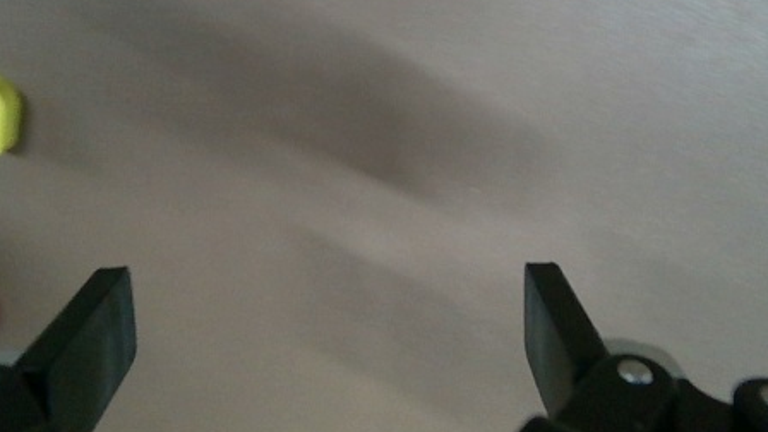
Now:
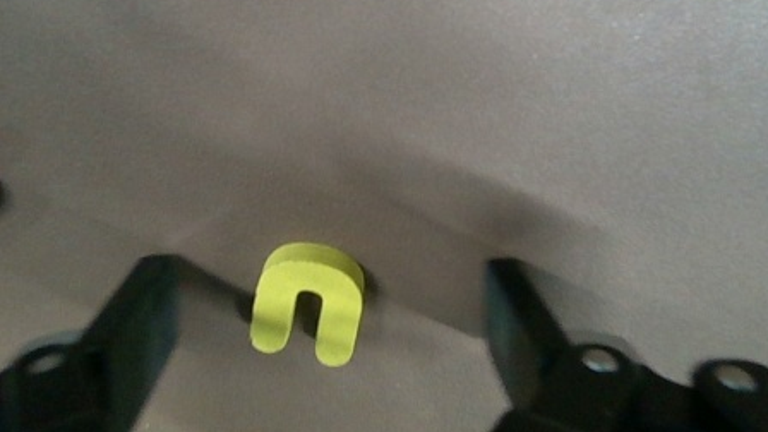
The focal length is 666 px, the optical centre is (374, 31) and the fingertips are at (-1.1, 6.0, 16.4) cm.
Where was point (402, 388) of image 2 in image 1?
[52, 182]
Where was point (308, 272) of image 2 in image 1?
out of view
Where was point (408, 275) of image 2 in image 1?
[74, 103]
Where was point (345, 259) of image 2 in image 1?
[3, 83]
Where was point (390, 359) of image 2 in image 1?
[42, 160]
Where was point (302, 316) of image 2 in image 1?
out of view
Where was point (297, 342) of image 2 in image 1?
out of view
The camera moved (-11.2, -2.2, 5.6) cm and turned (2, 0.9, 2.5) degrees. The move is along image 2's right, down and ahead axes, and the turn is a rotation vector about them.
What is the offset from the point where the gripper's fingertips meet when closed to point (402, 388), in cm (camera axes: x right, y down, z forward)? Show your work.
Same point in image 1: (52, 182)
Lens distortion: small
Without the rotation = (52, 182) rotated by (-2, -0.9, -2.5) degrees = (44, 222)
Shift in x = 44 - 402 = -358 px
Pixels from centre = 44 - 374 = -330 px
Depth = (focal length * move right - pixels from centre * move ahead) / shift = (666 * (-11.2) - (-330) * 5.6) / (-358) = (-7459.2 - (-1848)) / (-358) = -5611.2 / (-358) = 15.7 cm
Right of the camera = (x - centre x) * depth / focal length = (402 - 374) * 15.7 / 666 = 0.7 cm
Down from the camera = (y - centre y) * depth / focal length = (388 - 31) * 15.7 / 666 = 8.4 cm
From the fingertips = (right, down, depth) - fingertips = (0.7, 8.4, 15.7) - (-1.1, 6.0, 16.4) = (1.8, 2.4, -0.7) cm
If I closed now, would that point be between the fingertips? no
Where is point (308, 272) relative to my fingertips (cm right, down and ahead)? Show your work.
Same point in image 1: out of view, so can't triangulate
Depth ~ 14.1 cm
Right of the camera = (x - centre x) * depth / focal length = (308 - 374) * 14.1 / 666 = -1.4 cm
Down from the camera = (y - centre y) * depth / focal length = (272 - 31) * 14.1 / 666 = 5.1 cm
From the fingertips = (right, down, depth) - fingertips = (-1.4, 5.1, 14.1) - (-1.1, 6.0, 16.4) = (-0.3, -0.9, -2.3) cm
If I closed now, would that point be between the fingertips? maybe
